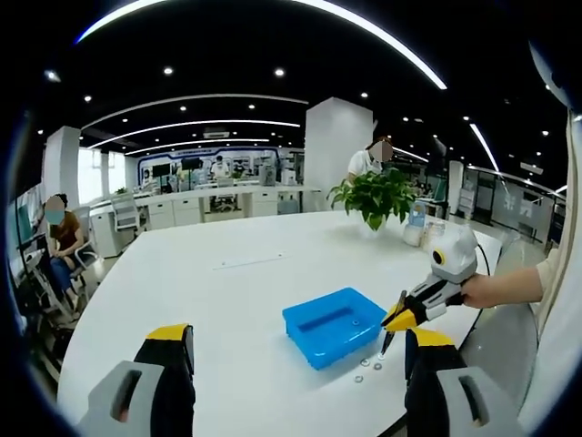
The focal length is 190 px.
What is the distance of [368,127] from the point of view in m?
2.869

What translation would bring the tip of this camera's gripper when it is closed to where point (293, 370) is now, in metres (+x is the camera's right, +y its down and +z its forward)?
(-0.018, 0.155, 0.137)

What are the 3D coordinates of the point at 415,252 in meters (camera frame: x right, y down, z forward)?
(0.477, 0.071, 0.709)

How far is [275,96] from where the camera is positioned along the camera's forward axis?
2.949 metres

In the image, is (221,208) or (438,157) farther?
(221,208)

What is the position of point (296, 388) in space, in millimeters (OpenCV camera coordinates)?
(-9, 226, 219)

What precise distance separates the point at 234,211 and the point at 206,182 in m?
1.301

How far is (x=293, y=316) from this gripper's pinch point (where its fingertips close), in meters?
0.231

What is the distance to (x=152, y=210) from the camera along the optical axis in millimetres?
1920

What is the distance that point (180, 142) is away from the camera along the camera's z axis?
4288 mm

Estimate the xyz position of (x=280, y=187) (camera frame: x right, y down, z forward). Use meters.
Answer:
(-0.344, -0.775, 2.984)

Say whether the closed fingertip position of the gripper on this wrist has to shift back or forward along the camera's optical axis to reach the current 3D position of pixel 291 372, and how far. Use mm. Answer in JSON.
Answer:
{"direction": "forward", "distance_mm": 131}

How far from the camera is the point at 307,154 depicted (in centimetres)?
339.4

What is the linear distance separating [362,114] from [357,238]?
2959mm

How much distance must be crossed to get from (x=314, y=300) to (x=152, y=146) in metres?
6.443

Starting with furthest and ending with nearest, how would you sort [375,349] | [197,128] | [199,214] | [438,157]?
1. [197,128]
2. [199,214]
3. [438,157]
4. [375,349]

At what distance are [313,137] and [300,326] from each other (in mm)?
3430

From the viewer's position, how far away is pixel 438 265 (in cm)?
24.2

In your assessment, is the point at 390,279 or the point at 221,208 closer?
the point at 390,279

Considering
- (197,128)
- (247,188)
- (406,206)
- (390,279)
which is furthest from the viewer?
(197,128)

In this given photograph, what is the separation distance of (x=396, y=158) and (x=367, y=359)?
5.638 metres

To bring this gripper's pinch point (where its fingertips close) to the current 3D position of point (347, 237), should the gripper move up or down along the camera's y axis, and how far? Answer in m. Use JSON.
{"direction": "up", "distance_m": 0.052}

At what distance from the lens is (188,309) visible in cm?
35.9

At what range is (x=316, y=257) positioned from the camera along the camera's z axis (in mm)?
657

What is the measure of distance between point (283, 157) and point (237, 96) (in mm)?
2510

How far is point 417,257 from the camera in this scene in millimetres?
664

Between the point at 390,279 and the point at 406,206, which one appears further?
the point at 406,206
